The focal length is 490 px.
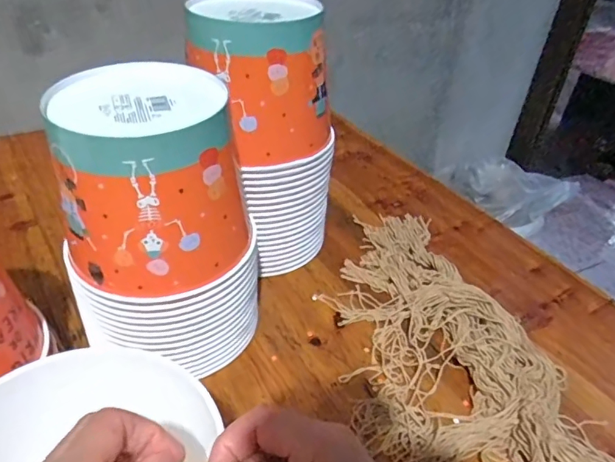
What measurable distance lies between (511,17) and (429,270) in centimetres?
95.7

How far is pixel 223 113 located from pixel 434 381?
1.025 feet

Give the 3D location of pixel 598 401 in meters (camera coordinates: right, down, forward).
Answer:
(0.276, 0.161, 0.459)

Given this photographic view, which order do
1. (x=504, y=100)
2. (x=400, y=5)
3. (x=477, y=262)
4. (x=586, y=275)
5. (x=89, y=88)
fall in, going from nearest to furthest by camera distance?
(x=89, y=88)
(x=477, y=262)
(x=400, y=5)
(x=504, y=100)
(x=586, y=275)

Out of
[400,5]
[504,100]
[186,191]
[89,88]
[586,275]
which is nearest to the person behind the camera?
[186,191]

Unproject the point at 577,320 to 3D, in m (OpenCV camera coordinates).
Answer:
(0.299, 0.099, 0.538)

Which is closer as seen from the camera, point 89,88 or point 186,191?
point 186,191

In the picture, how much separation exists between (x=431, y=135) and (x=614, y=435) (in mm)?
986

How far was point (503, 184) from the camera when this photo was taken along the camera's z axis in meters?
1.26

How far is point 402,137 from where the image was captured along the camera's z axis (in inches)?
53.61

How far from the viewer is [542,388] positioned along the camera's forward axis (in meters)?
0.45

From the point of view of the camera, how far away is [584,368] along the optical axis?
484 mm

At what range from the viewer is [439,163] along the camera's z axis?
134.6 centimetres

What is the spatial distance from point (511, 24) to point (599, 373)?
103.1cm

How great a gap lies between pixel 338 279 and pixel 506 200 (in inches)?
33.22

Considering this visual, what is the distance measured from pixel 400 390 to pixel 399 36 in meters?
0.97

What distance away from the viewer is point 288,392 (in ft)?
1.48

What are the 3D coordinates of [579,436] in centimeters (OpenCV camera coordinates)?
(23.8, 18.0, 42.5)

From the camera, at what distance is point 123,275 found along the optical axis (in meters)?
0.37

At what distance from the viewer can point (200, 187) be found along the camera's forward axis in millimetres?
349

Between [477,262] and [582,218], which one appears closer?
[477,262]

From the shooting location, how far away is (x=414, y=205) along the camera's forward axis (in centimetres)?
69.0

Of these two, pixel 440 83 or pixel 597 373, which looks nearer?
pixel 597 373
